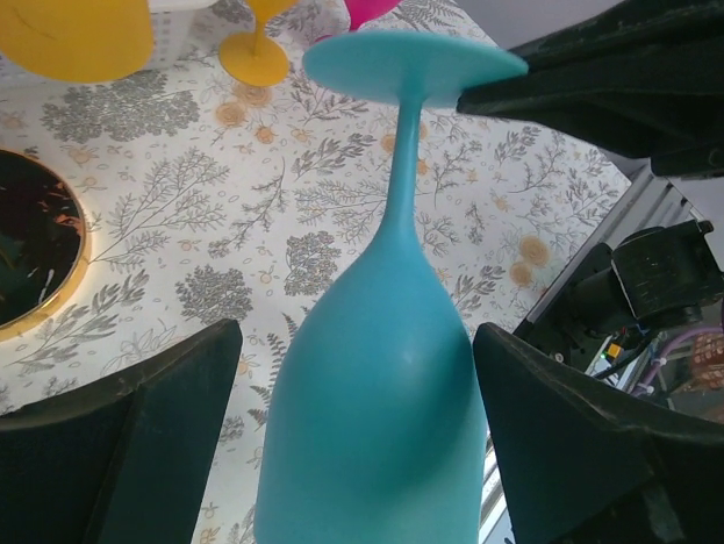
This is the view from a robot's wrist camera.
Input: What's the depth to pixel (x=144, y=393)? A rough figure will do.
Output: Looks like 0.09 metres.
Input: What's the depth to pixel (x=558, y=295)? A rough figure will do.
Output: Looks like 0.50 metres.
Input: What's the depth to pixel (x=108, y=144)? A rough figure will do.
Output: Looks like 0.40 metres.
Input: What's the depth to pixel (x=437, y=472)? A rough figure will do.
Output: Looks like 0.13 metres.
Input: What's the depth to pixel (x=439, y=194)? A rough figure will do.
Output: Looks like 0.50 metres.
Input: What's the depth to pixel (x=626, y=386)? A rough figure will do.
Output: Looks like 0.49 metres.
